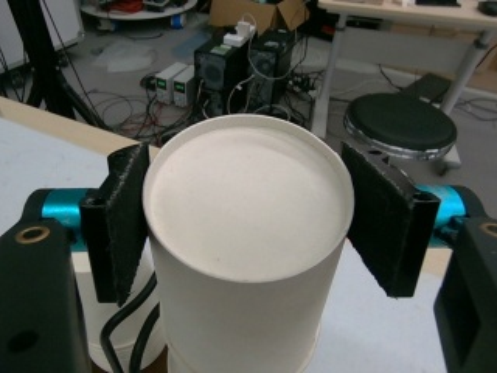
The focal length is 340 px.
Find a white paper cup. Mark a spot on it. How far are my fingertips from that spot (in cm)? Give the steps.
Where the fingertips would meet: pixel (243, 205), depth ≈ 11.2 cm
White paper cup: pixel (247, 185), depth ≈ 9.6 cm
Ahead = object depth − fingertip depth = 9.6 − 11.2 = -1.6 cm
Right of the fingertips ≈ 0.0 cm
Down from the fingertips ≈ -0.7 cm
Total distance = √(ahead² + right² + down²) = √((-1.6)² + 0.0² + (-0.7)²) = 1.7 cm
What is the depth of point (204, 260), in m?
0.080
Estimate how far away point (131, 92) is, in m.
2.080
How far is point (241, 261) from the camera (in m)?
0.080
